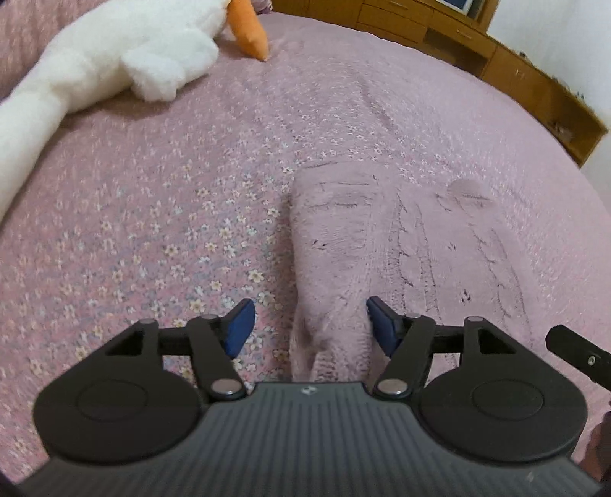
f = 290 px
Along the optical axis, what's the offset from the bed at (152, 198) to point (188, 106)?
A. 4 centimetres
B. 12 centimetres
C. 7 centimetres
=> B. 12 centimetres
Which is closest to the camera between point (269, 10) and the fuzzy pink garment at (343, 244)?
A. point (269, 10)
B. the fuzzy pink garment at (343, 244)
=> B. the fuzzy pink garment at (343, 244)
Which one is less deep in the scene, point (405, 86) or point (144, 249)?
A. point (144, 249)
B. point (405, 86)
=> A. point (144, 249)
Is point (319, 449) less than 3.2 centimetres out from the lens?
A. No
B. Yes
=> A. No
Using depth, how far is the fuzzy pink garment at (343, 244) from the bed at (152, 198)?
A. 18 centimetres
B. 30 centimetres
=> A. 18 centimetres
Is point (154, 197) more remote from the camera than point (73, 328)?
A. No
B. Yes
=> B. Yes
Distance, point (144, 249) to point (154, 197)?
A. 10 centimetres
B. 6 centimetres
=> B. 6 centimetres
